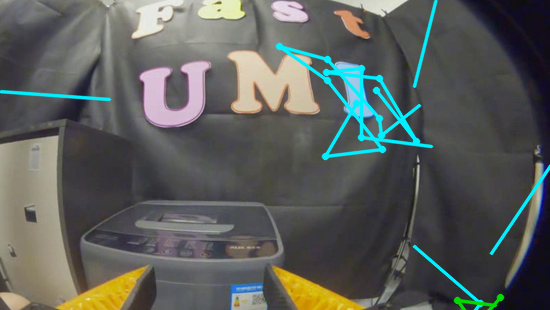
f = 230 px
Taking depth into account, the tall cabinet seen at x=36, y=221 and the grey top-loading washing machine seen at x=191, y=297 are 14 inches apart.
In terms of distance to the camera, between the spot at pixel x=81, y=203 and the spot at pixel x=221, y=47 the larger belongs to the spot at pixel x=221, y=47.
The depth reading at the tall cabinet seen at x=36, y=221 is 9 inches.
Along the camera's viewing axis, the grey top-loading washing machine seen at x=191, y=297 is 10 inches out.
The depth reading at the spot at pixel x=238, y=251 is 12 inches.
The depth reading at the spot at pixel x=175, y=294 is 10 inches.
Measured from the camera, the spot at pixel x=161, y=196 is 29 inches away.
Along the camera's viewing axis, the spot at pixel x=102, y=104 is 28 inches out.
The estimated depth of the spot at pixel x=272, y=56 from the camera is 32 inches.
